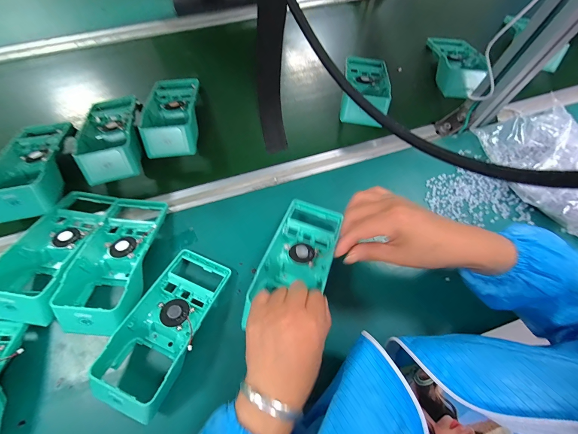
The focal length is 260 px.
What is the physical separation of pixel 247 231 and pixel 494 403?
32.5 cm

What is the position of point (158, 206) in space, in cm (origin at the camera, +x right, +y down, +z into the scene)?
(-19.9, -1.6, 40.4)

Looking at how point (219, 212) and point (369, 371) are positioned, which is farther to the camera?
point (219, 212)

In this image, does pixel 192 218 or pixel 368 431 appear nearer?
pixel 368 431

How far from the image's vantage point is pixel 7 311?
1.025ft

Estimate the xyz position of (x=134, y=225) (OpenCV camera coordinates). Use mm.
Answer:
(-225, 13, 384)

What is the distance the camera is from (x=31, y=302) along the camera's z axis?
31.0cm

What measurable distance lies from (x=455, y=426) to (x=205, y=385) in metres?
0.261

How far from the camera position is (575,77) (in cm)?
59.4

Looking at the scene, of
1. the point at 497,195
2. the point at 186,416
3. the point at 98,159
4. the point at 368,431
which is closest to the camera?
the point at 368,431

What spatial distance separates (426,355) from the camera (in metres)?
0.240

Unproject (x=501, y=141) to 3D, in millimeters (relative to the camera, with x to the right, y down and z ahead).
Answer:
(372, -131, 463)

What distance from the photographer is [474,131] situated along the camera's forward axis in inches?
18.68

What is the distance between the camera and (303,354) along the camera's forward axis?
23.4 centimetres

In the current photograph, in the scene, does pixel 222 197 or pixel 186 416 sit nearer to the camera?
pixel 186 416

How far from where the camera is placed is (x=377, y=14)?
27.51 inches

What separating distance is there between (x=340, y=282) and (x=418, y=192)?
0.684 feet

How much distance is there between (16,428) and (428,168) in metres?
0.661

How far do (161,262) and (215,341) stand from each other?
13.2 cm

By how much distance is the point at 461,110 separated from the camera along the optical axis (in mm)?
471

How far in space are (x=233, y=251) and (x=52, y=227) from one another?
0.261 meters

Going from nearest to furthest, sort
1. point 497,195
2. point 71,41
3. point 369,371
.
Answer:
point 369,371 < point 497,195 < point 71,41

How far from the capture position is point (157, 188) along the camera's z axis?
1.460 ft
